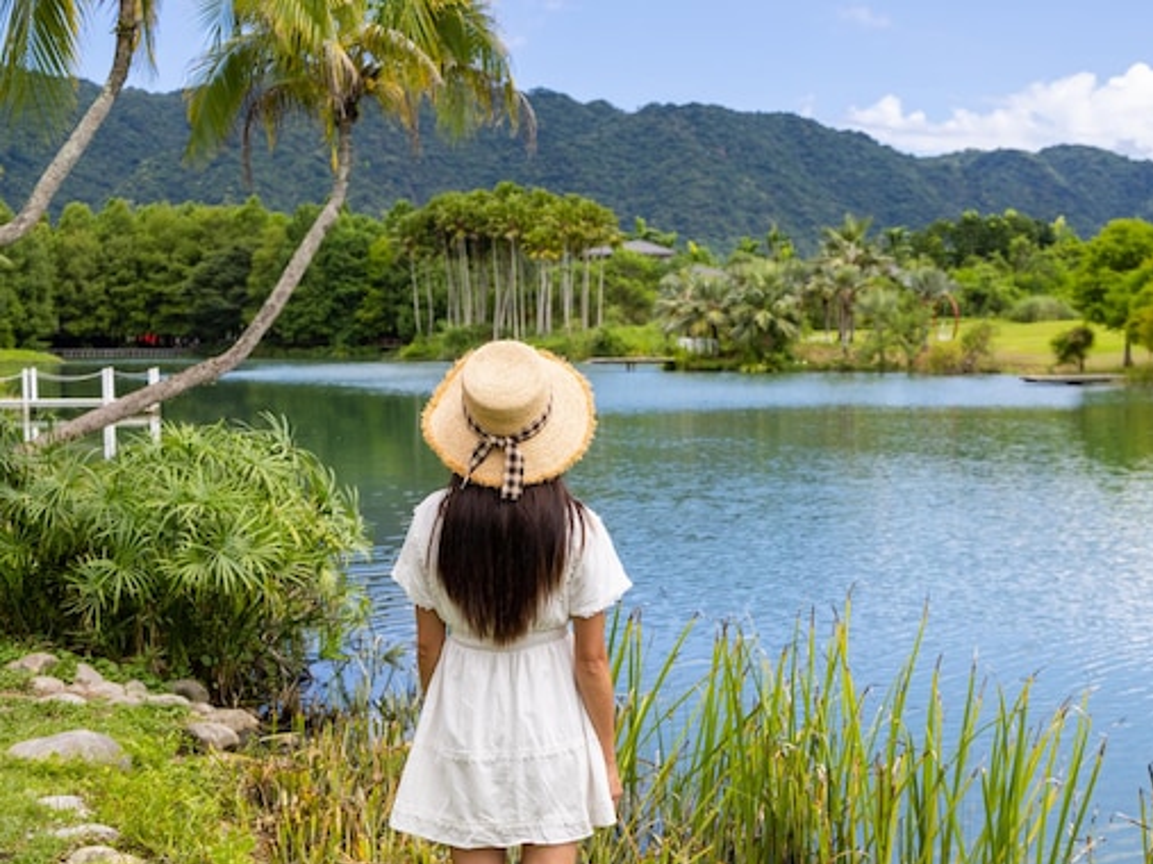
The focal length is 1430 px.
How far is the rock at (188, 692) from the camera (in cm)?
727.3
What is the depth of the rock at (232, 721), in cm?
690.8
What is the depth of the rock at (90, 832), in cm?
435.9
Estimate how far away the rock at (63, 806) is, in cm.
462.1
